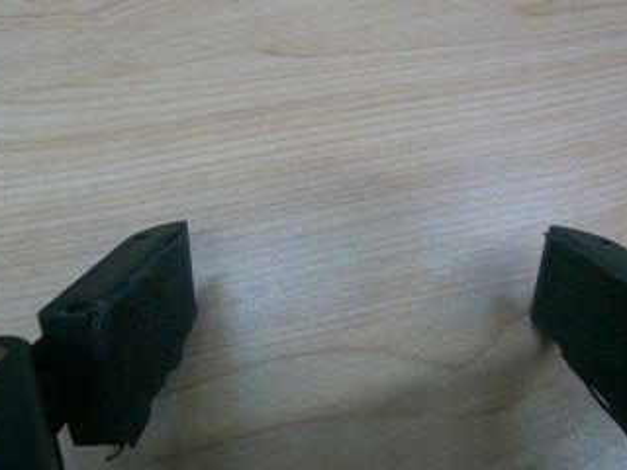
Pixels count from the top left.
### Between the surface at column 144, row 108 and the surface at column 555, row 378, which is further from where the shot was taken?
surface at column 144, row 108

### Tell me the distance from the viewpoint to the surface at column 371, row 273. In centimeters, please.
10.8

### Tell me the distance from the viewpoint to the surface at column 475, row 106. In centimeters, please.
13.1

### How far off is the surface at column 506, row 136 from whoever took this picture, in centimeters?
12.5

### Measure the straight-line distance from the surface at column 475, row 106 to the surface at column 555, row 378. In centimeters, please.
8.1

### So how far is the surface at column 49, row 18 from the surface at column 506, row 136, in centimeters?
15.8

### Estimate how far from the lens the surface at column 49, row 18 is. In centimeters, please.
15.0

### What's the distance from my viewpoint to the surface at column 522, row 28, in centimeters?
14.6

